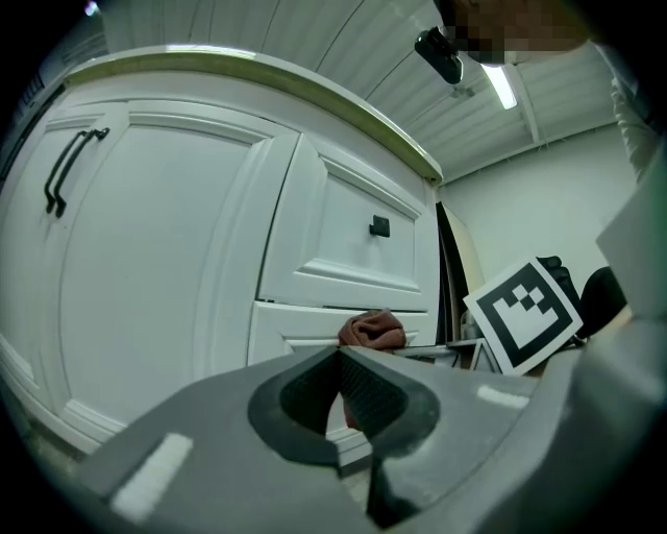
From this vantage point, how far off is pixel column 201, row 355? Tell me briefly.
Depth: 10.7 cm.

How far does pixel column 367, row 146 lie from the point of view of this shot? Tell me briefly.
Roughly 24.6 cm from the viewpoint.

Of pixel column 340, row 270 and pixel column 448, row 252, is the latter farther from the camera?
Yes

How far is it from pixel column 275, row 329 over to pixel column 448, row 252? Tell me briefly.
roughly 196.8 cm

How far off is pixel column 275, row 329 from whoever took this picture? Tell me briefly.
I'd estimate 14.1 cm.

depth from camera for pixel column 291, row 179
Tell me briefly.
The camera is 16.8 cm from pixel column 291, row 179.

Checking: how far is pixel column 348, row 322 from my camera right now? Tell me briefly.
Roughly 15.8 cm.

